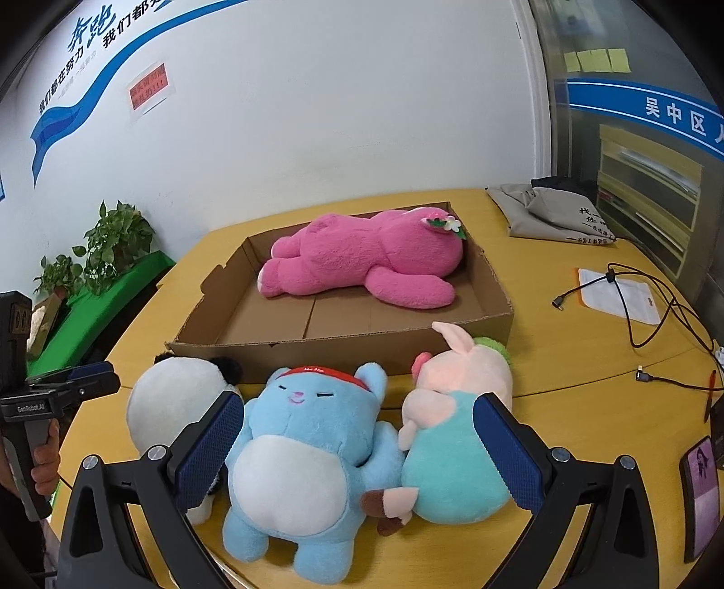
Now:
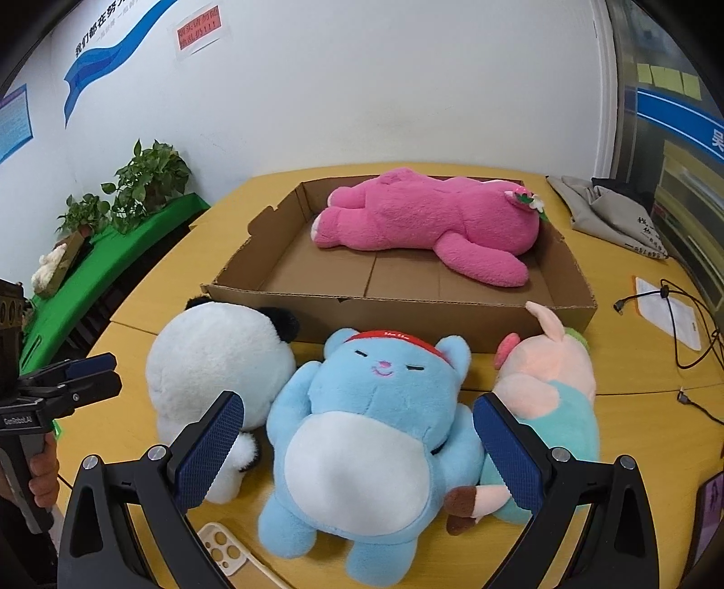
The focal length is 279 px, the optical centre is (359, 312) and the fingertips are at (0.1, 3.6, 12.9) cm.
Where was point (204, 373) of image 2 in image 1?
[167, 417]
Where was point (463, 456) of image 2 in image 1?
[383, 466]
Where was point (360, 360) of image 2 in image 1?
[280, 393]
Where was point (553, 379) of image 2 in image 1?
[454, 389]
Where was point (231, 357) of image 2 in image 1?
[185, 402]
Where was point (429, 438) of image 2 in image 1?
[343, 452]
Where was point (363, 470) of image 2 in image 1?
[286, 480]
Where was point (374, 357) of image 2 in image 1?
[291, 389]
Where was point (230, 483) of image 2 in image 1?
[201, 505]
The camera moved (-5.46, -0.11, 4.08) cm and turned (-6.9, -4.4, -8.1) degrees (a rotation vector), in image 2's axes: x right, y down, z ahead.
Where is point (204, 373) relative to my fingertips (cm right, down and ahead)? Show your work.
In image 1: (167, 417)
Lens distortion: too large to triangulate
Depth ~ 18.7 cm
Right of the camera ~ -11.9 cm
Down from the camera ~ 4.7 cm
From the fingertips = (right, down, depth) - fingertips = (-11.9, 4.7, 18.7) - (0.1, 3.6, 12.9) = (-12.0, 1.1, 5.8) cm
Between the fingers? no
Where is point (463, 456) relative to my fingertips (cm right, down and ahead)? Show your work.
In image 1: (383, 466)
Lens distortion: too large to triangulate
Depth ~ 16.9 cm
Right of the camera ~ 7.4 cm
Down from the camera ~ 10.2 cm
From the fingertips = (right, down, depth) - fingertips = (7.4, 10.2, 16.9) - (0.1, 3.6, 12.9) = (7.3, 6.6, 4.0) cm
Between the fingers? no
